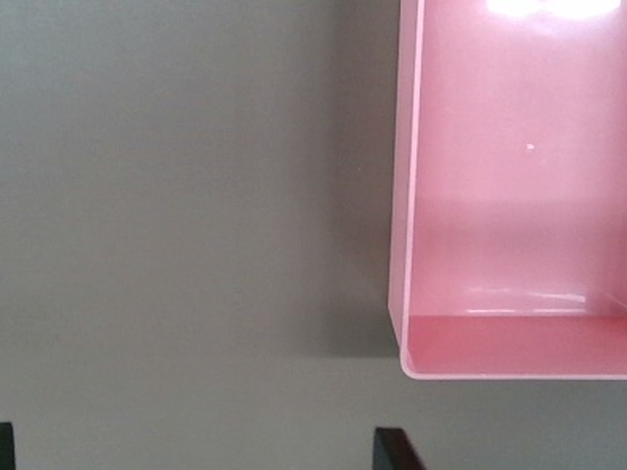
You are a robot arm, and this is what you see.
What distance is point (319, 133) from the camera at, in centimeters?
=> 52.8 cm
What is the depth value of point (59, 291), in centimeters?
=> 54.3 cm
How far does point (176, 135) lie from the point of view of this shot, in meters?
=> 0.518 m
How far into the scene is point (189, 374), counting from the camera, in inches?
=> 22.5 in
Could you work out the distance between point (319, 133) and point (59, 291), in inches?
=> 10.9 in
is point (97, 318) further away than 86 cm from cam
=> no
